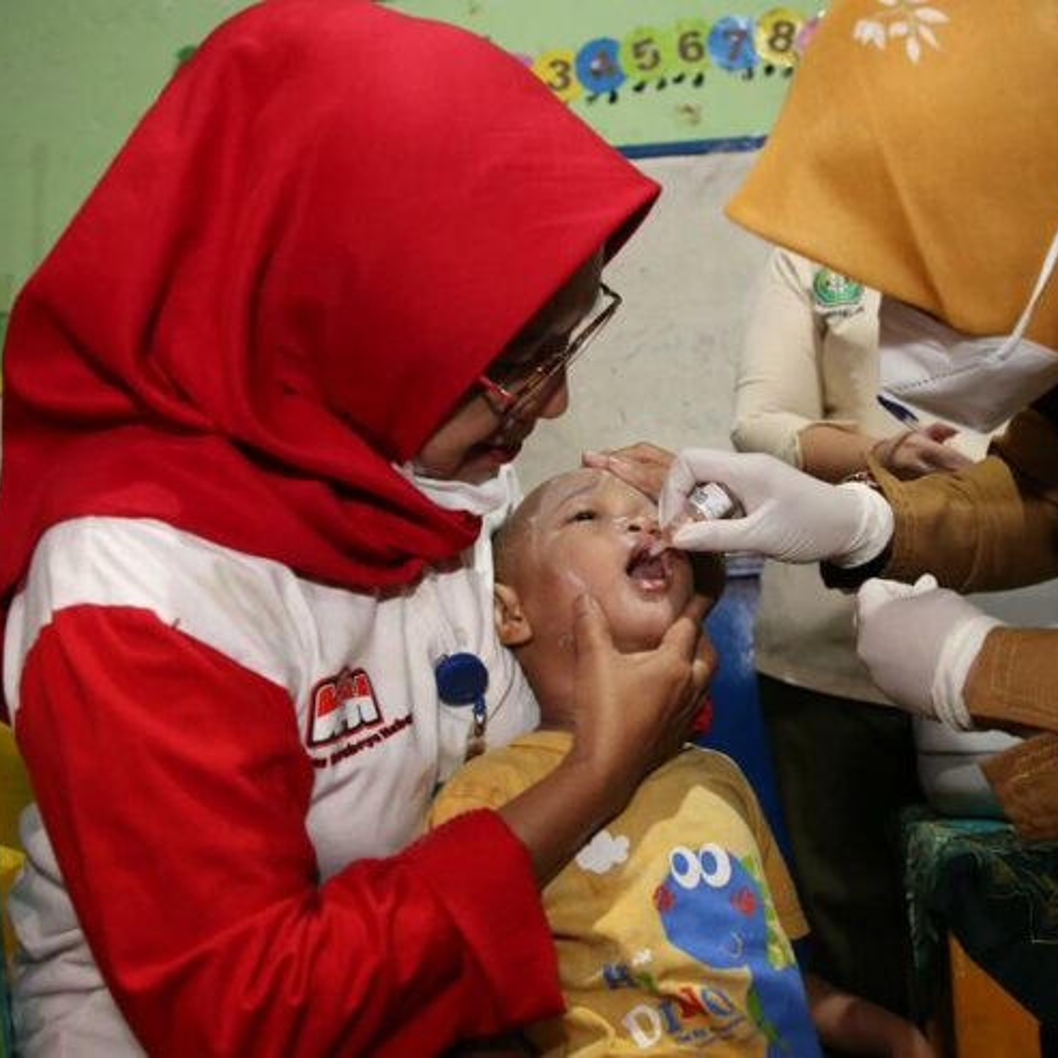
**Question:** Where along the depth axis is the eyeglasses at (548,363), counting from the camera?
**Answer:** 36.4 in

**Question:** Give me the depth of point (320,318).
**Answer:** 34.0 in

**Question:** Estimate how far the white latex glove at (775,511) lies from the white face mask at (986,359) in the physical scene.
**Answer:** 8.7 in

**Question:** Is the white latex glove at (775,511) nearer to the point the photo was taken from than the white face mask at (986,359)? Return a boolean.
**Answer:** false

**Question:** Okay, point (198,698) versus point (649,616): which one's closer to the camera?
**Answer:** point (198,698)

